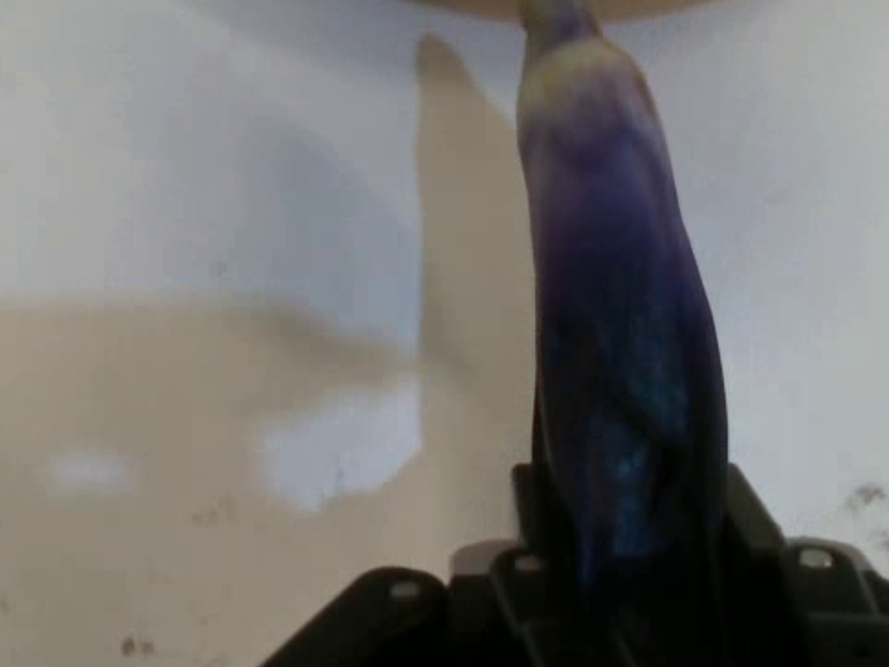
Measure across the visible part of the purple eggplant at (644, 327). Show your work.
Actual size ~ 2.5 cm
Endpoints: (538, 334), (713, 324)
Size in the image = sqrt((713 - 538)**2 + (334 - 324)**2) = 175 px
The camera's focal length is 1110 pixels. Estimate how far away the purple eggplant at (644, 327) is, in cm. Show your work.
Distance = focal length * actual size / size in the image = 1110 * 2.5 / 175 = 15.9 cm
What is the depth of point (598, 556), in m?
0.149
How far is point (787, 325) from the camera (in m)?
0.256
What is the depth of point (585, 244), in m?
0.155
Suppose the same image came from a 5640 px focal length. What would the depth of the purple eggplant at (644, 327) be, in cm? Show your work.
Distance = focal length * actual size / size in the image = 5640 * 2.5 / 175 = 80.6 cm
